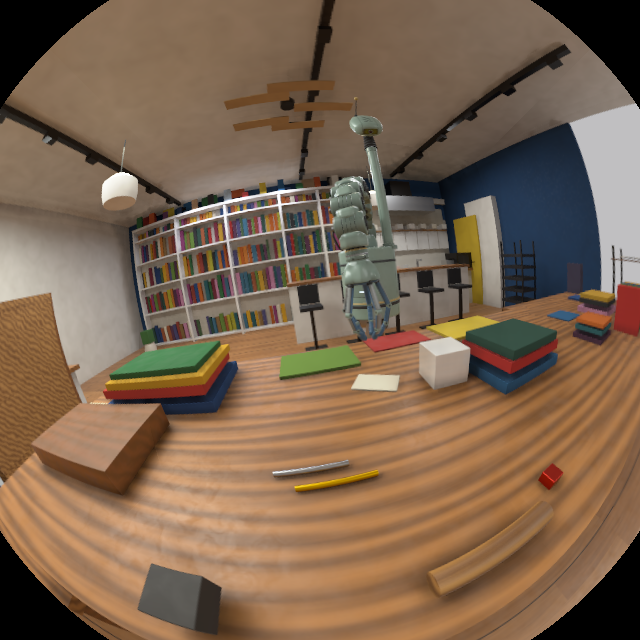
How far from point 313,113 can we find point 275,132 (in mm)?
705

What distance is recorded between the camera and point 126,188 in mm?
1343

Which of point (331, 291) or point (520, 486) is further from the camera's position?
point (331, 291)

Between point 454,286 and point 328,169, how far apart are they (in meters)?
3.686

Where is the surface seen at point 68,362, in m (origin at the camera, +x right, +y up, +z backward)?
(-4.727, -0.799, -2.417)

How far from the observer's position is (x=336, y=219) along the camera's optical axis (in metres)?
0.532

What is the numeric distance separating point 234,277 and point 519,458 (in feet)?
17.212

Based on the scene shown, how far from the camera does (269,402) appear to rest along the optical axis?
61.2 centimetres

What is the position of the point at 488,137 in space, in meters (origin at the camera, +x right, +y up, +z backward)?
(3.140, 3.401, -2.504)

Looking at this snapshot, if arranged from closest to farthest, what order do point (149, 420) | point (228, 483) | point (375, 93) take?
point (228, 483)
point (149, 420)
point (375, 93)

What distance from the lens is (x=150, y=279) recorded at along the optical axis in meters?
4.649

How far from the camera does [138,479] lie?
11.58 inches

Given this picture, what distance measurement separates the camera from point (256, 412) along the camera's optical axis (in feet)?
1.855

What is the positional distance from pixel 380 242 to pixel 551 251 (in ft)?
12.883

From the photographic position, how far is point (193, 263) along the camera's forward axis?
4.778m

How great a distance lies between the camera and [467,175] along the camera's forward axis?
162.44 inches

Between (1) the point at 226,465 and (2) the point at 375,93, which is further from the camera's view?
(2) the point at 375,93

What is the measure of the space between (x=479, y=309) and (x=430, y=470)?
5.147 metres

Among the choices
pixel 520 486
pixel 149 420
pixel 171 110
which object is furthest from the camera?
pixel 171 110

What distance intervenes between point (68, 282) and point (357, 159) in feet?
21.452

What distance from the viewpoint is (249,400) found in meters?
0.631

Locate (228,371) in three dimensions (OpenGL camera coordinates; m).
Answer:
(-0.328, -0.184, -0.770)
